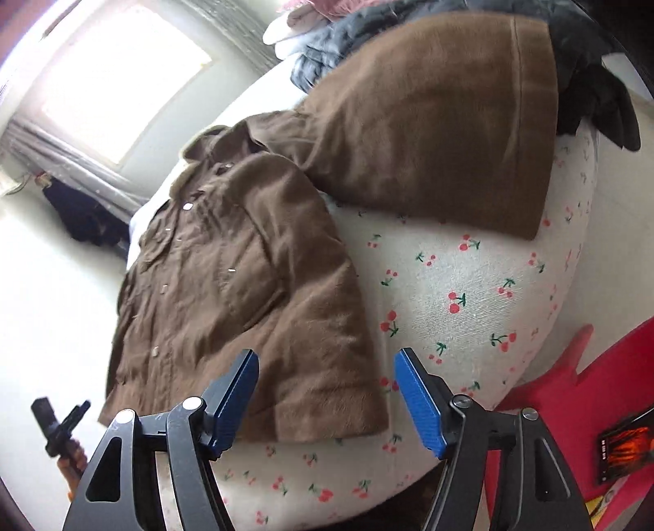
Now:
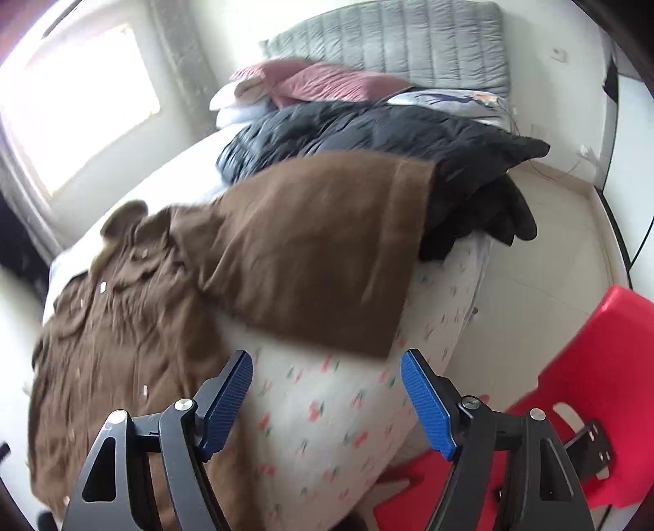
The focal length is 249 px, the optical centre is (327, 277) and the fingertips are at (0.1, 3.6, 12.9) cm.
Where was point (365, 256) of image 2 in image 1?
[500, 107]
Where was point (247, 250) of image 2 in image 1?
[351, 120]
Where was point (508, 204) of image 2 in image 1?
[617, 94]
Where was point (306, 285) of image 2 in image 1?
[433, 145]
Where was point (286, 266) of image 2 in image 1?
[405, 126]
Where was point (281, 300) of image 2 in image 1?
[404, 166]
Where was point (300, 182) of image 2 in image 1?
[401, 46]
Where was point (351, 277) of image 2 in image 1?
[487, 132]
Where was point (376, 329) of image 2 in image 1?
[522, 200]
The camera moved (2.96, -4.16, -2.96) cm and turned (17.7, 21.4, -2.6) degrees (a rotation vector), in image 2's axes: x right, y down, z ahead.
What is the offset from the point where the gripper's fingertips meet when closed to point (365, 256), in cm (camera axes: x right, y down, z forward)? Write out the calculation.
In image 1: (500, 107)
Lens distortion: too large to triangulate
Depth by eye ≈ 17.9 cm
Right of the camera = (x − centre x) × depth / focal length = (365 − 327) × 17.9 / 249 = 2.7 cm
Down from the camera = (y − centre y) × depth / focal length = (256 − 277) × 17.9 / 249 = -1.5 cm
From the fingertips = (right, down, depth) − fingertips = (2.7, -1.5, 17.9) − (0.1, 3.6, 12.9) = (2.6, -5.1, 5.0) cm
Would closing now pinch that exact spot? no
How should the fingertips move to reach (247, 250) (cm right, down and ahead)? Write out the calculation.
In image 1: (351, 120)
Lens distortion: too large to triangulate
Depth by eye ≈ 22.0 cm
Right of the camera ≈ -7.4 cm
Down from the camera ≈ -2.5 cm
From the fingertips = (right, down, depth) − fingertips = (-7.4, -2.5, 22.0) − (0.1, 3.6, 12.9) = (-7.5, -6.1, 9.1) cm
Would closing now pinch that exact spot? no
